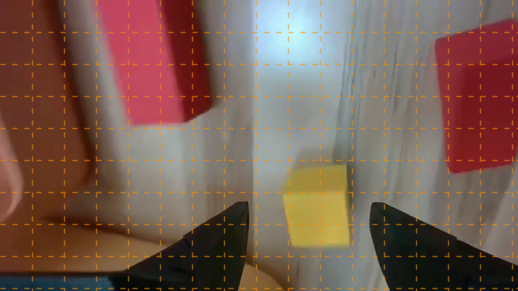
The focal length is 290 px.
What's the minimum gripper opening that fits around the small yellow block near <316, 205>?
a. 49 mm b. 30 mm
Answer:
b. 30 mm
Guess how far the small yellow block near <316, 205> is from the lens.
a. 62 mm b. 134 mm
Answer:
b. 134 mm
